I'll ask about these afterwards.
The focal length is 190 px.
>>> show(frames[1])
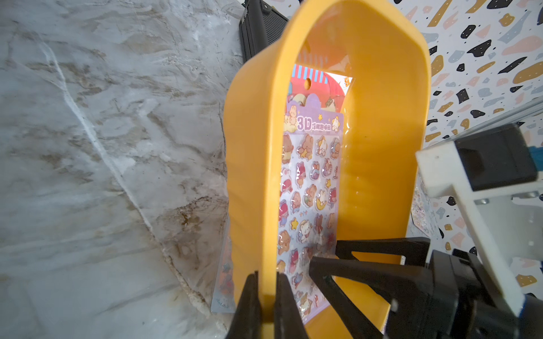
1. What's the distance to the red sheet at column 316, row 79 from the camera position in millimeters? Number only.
136
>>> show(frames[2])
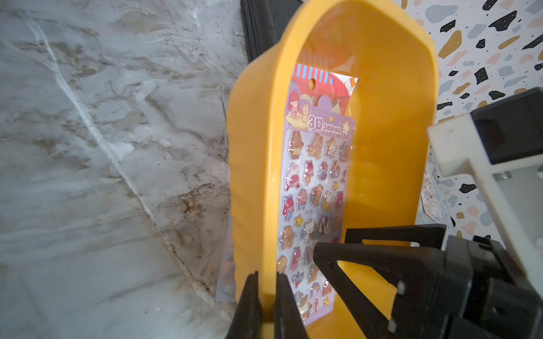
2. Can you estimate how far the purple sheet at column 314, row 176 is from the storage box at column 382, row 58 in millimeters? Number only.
92
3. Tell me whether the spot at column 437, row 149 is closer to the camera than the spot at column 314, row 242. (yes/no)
yes
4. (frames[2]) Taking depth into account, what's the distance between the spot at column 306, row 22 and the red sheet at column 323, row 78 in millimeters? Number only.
76
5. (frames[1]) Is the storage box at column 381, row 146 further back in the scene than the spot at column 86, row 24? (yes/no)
no
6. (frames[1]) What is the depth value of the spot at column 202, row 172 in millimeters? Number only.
226
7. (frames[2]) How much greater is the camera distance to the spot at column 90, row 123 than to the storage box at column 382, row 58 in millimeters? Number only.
33
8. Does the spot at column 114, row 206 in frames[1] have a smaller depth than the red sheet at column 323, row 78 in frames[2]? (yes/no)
no
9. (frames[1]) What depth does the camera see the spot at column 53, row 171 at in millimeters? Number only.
153
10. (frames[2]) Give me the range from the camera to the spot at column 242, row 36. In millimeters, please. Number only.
326
